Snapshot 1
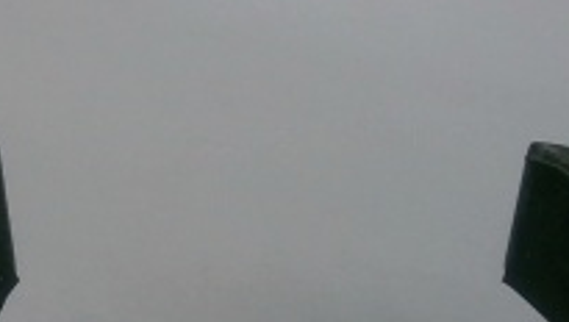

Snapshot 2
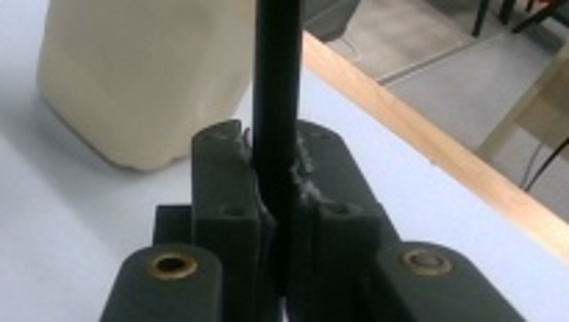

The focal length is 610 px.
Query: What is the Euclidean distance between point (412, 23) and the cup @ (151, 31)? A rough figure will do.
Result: 2.89 metres
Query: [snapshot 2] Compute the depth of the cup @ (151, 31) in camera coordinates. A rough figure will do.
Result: 0.23 metres
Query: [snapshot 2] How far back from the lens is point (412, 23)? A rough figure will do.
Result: 2.98 metres
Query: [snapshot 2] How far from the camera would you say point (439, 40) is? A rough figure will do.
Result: 2.97 metres
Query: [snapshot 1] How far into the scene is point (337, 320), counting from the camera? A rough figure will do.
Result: 0.18 metres
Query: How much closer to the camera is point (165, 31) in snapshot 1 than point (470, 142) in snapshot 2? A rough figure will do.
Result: 1.92 metres
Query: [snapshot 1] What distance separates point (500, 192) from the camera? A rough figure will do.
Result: 0.23 metres
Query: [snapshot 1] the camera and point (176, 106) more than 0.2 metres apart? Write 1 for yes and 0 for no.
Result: 1
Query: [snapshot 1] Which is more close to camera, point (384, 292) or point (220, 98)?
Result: point (384, 292)
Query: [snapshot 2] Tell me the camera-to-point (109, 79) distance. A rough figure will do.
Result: 0.25 metres
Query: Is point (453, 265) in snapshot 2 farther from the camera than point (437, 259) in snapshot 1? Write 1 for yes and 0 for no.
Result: 0
